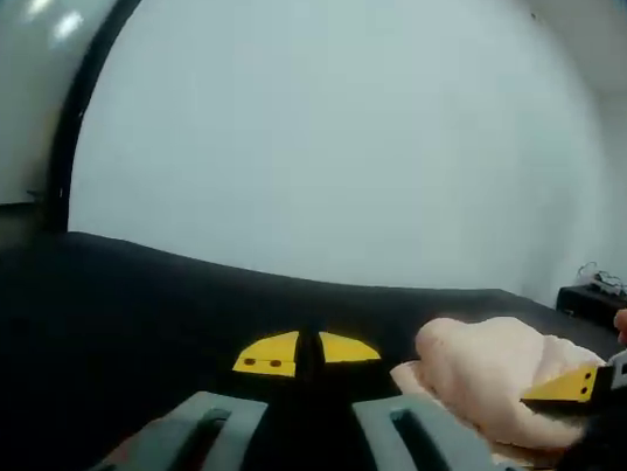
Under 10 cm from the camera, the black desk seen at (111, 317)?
No
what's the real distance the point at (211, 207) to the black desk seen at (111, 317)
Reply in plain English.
The segment joining the point at (211, 207) and the black desk seen at (111, 317) has a length of 29 cm.
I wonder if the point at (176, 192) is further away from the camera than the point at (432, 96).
No
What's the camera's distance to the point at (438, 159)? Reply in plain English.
From the lens, the point at (438, 159) is about 50 cm away.
